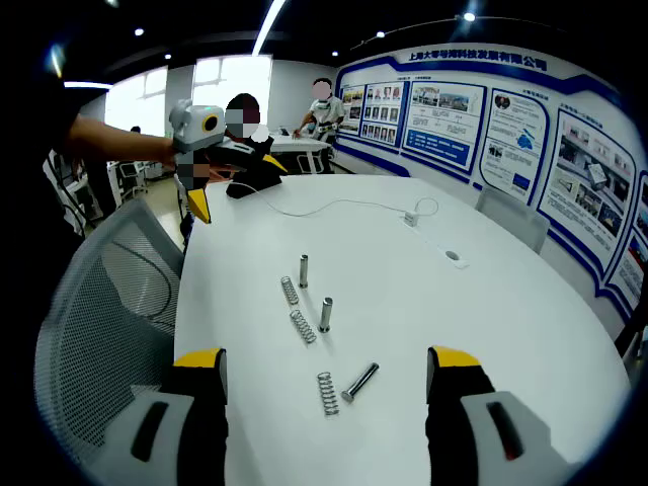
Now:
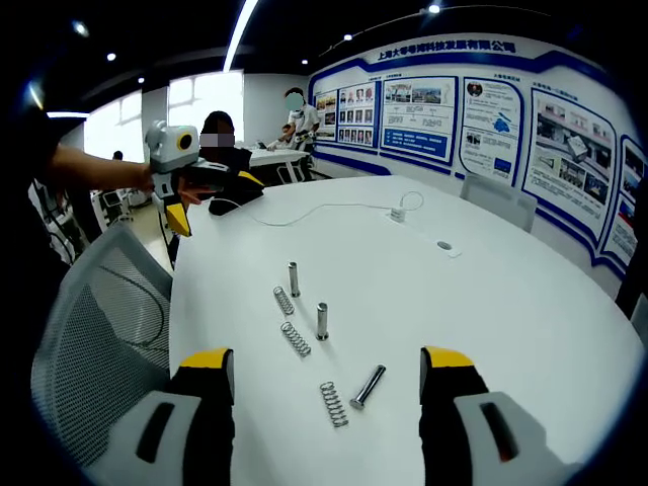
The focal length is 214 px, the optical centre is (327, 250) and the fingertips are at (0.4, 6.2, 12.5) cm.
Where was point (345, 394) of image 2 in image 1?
[339, 385]
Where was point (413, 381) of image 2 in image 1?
[417, 379]
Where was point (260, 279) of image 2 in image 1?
[270, 267]
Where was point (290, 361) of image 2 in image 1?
[293, 348]
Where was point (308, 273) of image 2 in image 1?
[317, 266]
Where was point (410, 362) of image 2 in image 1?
[408, 363]
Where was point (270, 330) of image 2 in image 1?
[275, 317]
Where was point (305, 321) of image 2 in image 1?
[309, 312]
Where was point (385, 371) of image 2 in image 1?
[378, 369]
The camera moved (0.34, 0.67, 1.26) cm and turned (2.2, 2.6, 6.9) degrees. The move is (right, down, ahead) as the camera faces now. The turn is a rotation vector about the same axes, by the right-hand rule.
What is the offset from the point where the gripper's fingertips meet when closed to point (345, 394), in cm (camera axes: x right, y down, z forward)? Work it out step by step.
Same point in image 1: (339, 385)
Lens distortion: too large to triangulate
Estimated depth ≈ 19.5 cm
Right of the camera ≈ 2.0 cm
Down from the camera ≈ 15.7 cm
From the fingertips = (right, down, depth) − fingertips = (2.0, 15.7, 19.5) − (0.4, 6.2, 12.5) = (1.6, 9.5, 7.0) cm
Would closing now pinch that exact spot? no
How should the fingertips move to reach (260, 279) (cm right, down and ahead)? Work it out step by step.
Same point in image 1: (270, 267)
Lens distortion: small
Corrected for the turn = (270, 267) rotated by (-2.2, -2.6, -6.9) degrees = (262, 283)
Parallax in y = 283 − 279 = 4 px, too small to triangulate
Estimated depth ≈ 35.9 cm
Right of the camera ≈ -11.7 cm
Down from the camera ≈ 5.1 cm
From the fingertips = (right, down, depth) − fingertips = (-11.7, 5.1, 35.9) − (0.4, 6.2, 12.5) = (-12.1, -1.1, 23.4) cm
Would closing now pinch that exact spot? no
